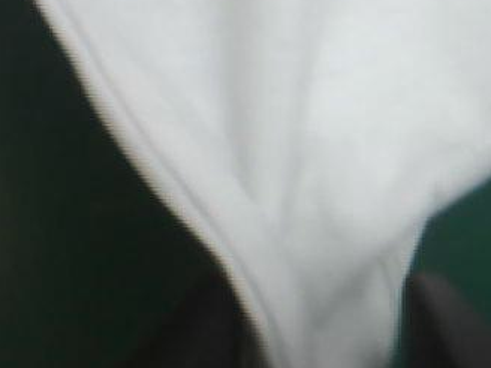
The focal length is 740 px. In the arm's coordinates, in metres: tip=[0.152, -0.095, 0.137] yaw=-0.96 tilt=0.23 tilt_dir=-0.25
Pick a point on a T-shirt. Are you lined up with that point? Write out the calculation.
T-shirt: pixel (373, 36)
Where the gripper would land: (291, 227)
Gap right in the image ≈ 0.023 m
Gap up in the image ≈ 0.041 m
Image right, in the arm's axes = (cos(yaw), sin(yaw)) = (cos(-0.96), sin(-0.96)) = (0.574, -0.819)
Image up, in the arm's axes = (-sin(yaw), cos(yaw)) = (0.819, 0.574)
Move = gap right × image right + gap up × image up = 0.023 × (0.574, -0.819) + 0.041 × (0.819, 0.574) = (0.047, 0.005) m
Target = tip + move = (0.152, -0.095) + (0.047, 0.005) = (0.199, -0.090) m
Length of the move = √(0.047² + 0.005²) = 0.047 m
Lined up (within 0.02 m)? 0.047 ≥ 0.02, so no
